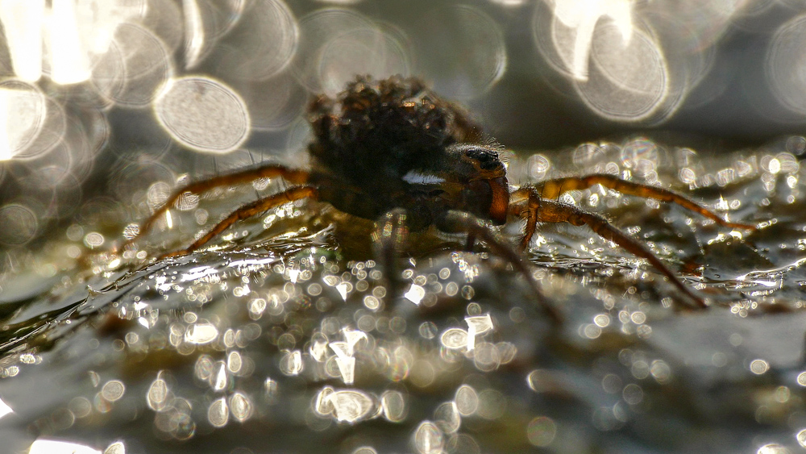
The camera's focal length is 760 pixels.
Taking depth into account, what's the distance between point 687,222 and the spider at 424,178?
1.0 cm

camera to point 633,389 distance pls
1.8 cm

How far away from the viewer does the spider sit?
2.5 cm

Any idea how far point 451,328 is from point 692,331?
0.6 cm

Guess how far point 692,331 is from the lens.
1.9 cm

